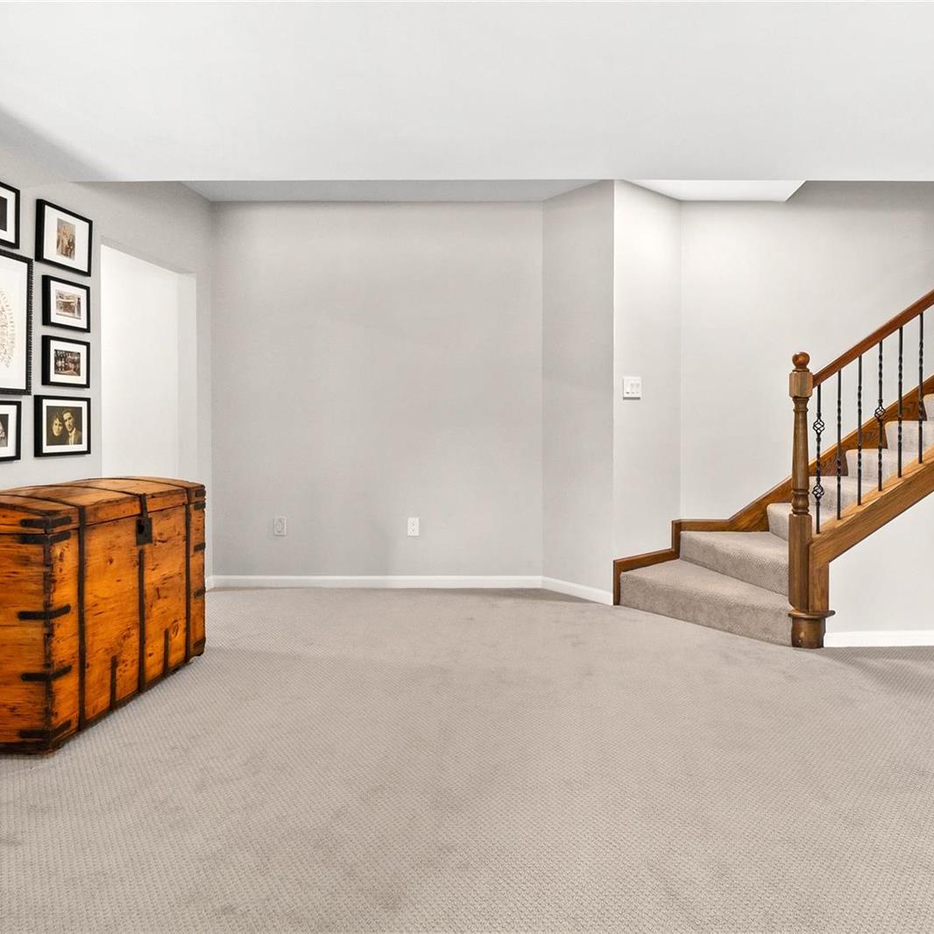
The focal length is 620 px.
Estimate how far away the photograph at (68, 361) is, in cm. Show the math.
Opposite edges: (65, 338), (65, 386)
True size ≈ 22.5 cm
Apparent size = 386 − 338 = 48 px
Distance from the camera = focal length × true size ÷ apparent size = 620 × 22.5 ÷ 48 = 290.6 cm
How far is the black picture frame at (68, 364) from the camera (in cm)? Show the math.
Opposite edges: (65, 338), (65, 386)
True size ≈ 22.6 cm
Apparent size = 386 − 338 = 48 px
Distance from the camera = focal length × true size ÷ apparent size = 620 × 22.6 ÷ 48 = 291.9 cm
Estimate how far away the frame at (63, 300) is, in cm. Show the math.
Opposite edges: (43, 275), (89, 331)
True size ≈ 33.8 cm
Apparent size = √((89 − 43)² + (331 − 275)²) = 72 px
Distance from the camera = focal length × true size ÷ apparent size = 620 × 33.8 ÷ 72 = 291.1 cm
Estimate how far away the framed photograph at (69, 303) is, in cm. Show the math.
Opposite edges: (65, 279), (65, 328)
True size ≈ 22.7 cm
Apparent size = 328 − 279 = 49 px
Distance from the camera = focal length × true size ÷ apparent size = 620 × 22.7 ÷ 49 = 287.2 cm
